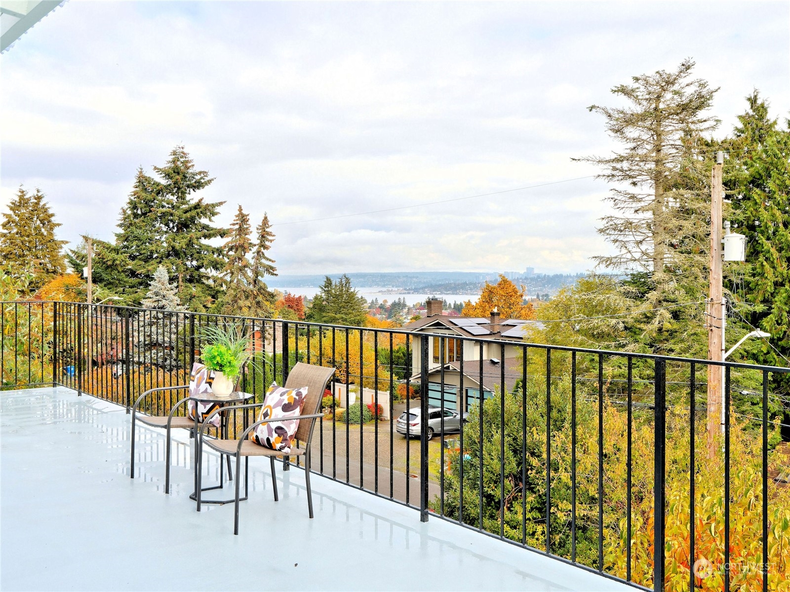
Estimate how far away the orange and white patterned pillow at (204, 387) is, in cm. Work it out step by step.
Edges: (201, 363), (201, 422)
Actual span ≈ 35.1 cm
Span in pixels = 422 - 363 = 59 px
Focal length ≈ 590 px
Distance from the camera = focal length · actual span / span in pixels = 590 · 35.1 / 59 = 351.0 cm
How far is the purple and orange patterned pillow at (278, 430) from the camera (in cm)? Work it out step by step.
Edges: (304, 386), (285, 453)
Actual span ≈ 34.6 cm
Span in pixels = √((304 - 285)² + (453 - 386)²) = 70 px
Distance from the camera = focal length · actual span / span in pixels = 590 · 34.6 / 70 = 291.6 cm
